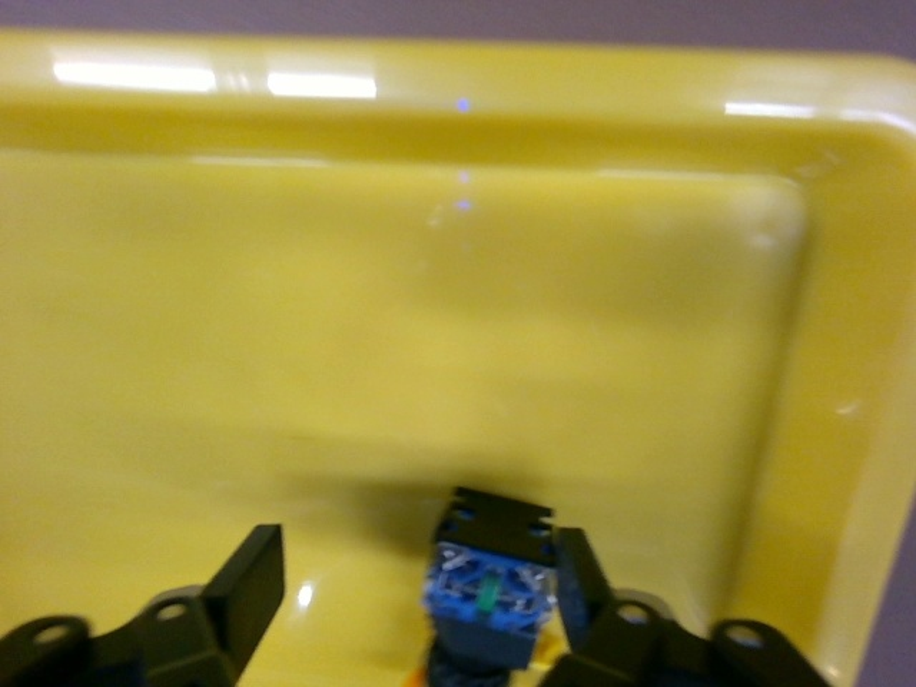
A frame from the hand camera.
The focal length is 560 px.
To avoid the blue motor at (485, 596), the gripper should sidestep left.
Vertical direction of the blue motor at (485, 596) from the tray at (430, 288) in the frame: down
